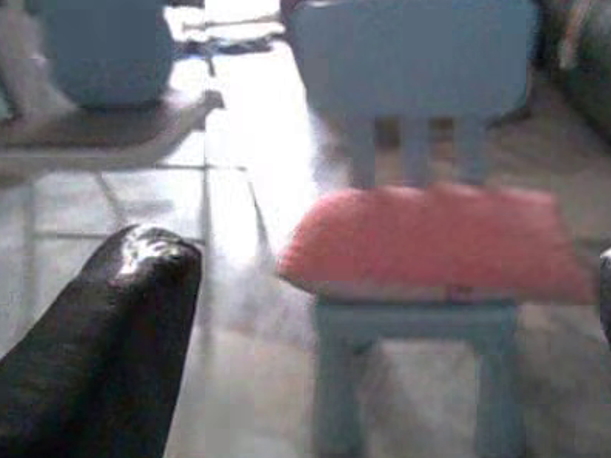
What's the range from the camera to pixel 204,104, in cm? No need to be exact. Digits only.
129

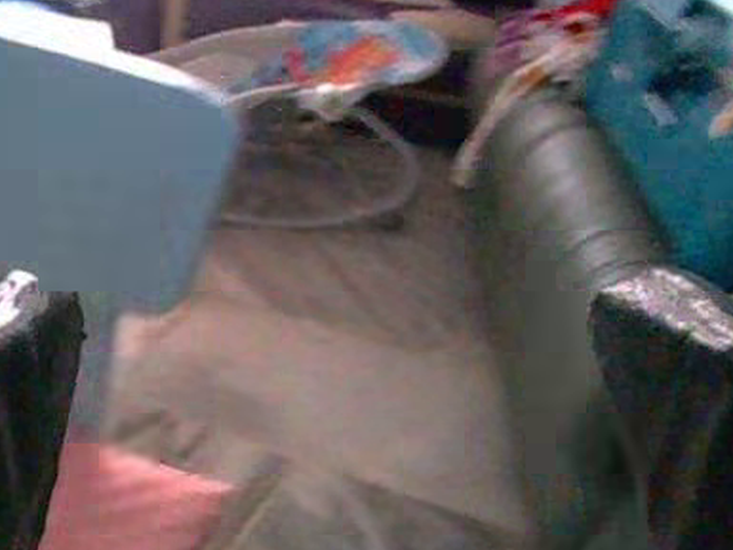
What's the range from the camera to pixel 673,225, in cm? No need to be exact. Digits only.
87

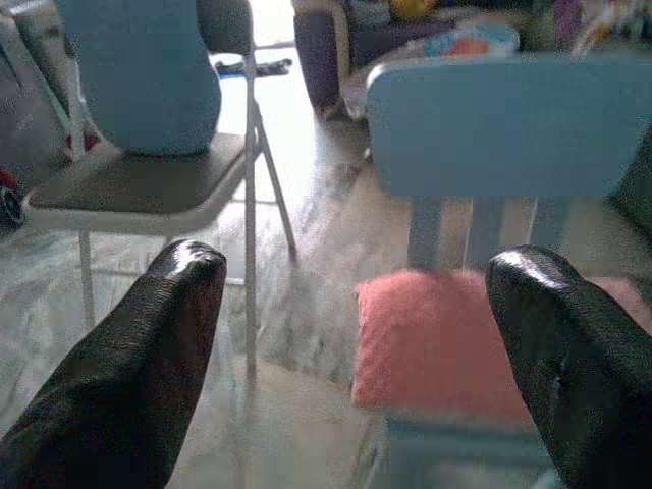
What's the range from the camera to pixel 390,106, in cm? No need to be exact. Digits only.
54

